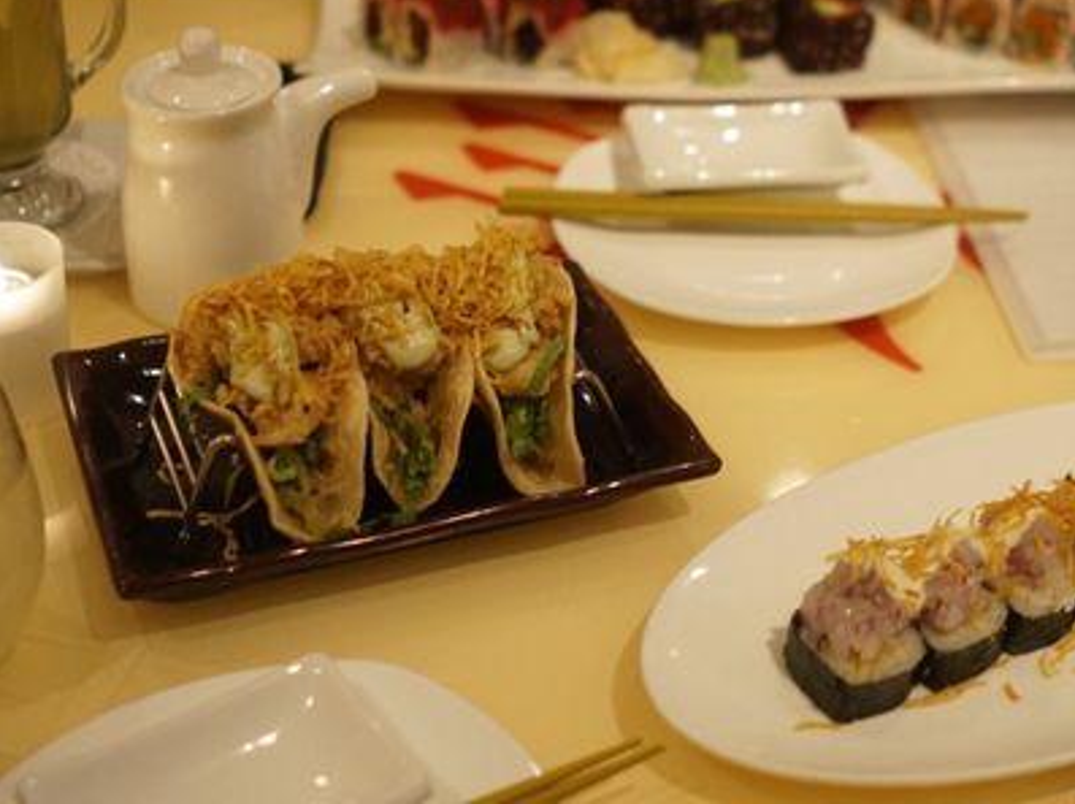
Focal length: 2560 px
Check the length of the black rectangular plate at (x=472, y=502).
It's about 213 mm long.
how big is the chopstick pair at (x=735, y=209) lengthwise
213 mm, roughly.
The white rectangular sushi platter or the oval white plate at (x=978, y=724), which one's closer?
The closer one is the oval white plate.
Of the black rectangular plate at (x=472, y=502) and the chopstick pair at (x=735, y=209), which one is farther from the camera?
I'd go with the chopstick pair.
